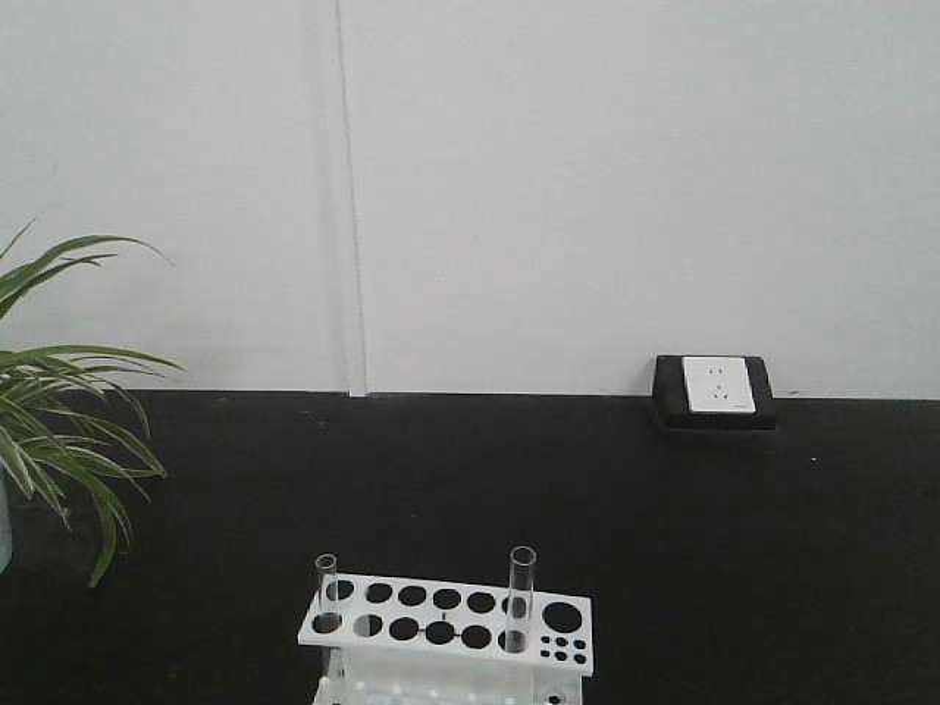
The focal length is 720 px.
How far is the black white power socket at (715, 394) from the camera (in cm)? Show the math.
Physical size ≈ 10.8 cm
Edge pixels: (715, 356), (715, 431)
Size in pixels = 431 − 356 = 75 px
Distance = focal length × physical size ÷ size in pixels = 720 × 10.8 ÷ 75 = 103.7 cm
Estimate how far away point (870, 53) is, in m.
0.857
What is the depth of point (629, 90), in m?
0.890
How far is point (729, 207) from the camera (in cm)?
94.8
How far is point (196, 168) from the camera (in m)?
0.950
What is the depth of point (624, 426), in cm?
100.0
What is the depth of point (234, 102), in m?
0.915
